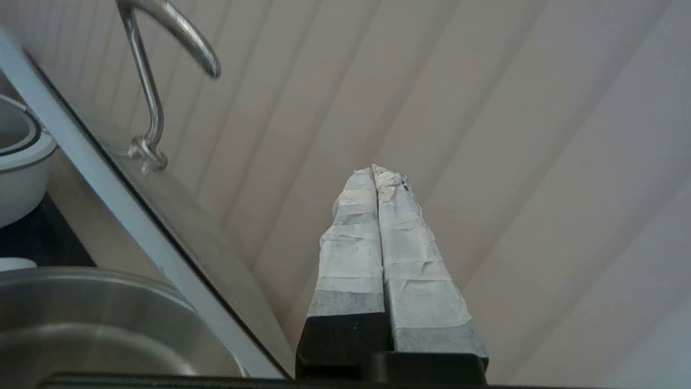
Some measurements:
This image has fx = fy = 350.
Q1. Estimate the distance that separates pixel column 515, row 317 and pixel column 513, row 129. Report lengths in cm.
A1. 17.0 cm.

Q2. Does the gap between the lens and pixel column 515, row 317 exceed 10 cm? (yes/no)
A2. Yes.

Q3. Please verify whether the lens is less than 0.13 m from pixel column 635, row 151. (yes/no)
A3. No.

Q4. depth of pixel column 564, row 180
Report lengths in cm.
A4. 28.8 cm.

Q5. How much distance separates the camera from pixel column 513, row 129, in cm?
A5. 30.5 cm.

